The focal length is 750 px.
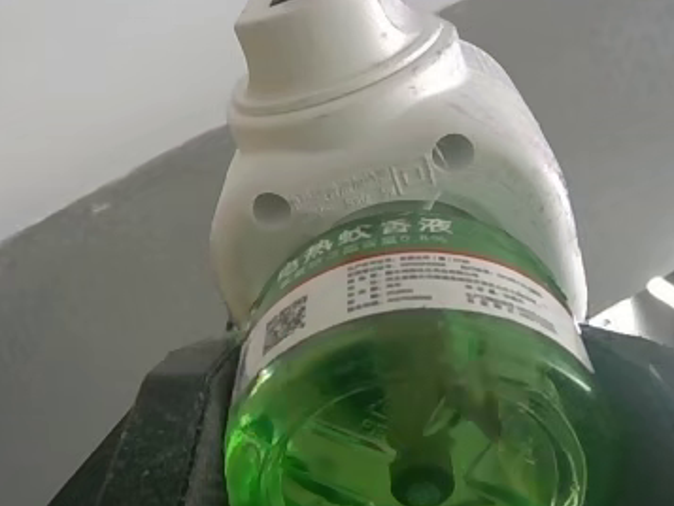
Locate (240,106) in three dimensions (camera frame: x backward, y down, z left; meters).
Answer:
(-0.098, -0.019, 0.013)

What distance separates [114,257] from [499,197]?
2.182 feet

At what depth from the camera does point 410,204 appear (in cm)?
9.6

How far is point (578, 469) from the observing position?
0.243 ft

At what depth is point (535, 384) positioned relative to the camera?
71 mm

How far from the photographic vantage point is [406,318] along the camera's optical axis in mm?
70

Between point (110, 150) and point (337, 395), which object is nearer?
point (337, 395)

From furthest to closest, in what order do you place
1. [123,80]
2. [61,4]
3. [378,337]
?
[123,80]
[61,4]
[378,337]

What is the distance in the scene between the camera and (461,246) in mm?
82

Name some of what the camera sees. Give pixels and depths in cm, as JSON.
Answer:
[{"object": "green liquid bottle", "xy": [403, 452], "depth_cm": 7.5}]

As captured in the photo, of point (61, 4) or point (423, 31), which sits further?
point (61, 4)

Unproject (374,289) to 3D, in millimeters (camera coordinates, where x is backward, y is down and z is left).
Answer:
(-75, 4, -4)

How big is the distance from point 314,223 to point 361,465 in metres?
0.035

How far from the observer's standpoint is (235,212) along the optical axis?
0.331 feet

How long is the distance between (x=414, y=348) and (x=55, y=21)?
1.067ft

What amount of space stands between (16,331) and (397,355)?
0.716m

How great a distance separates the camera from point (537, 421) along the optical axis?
72mm

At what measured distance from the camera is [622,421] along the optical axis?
0.248ft
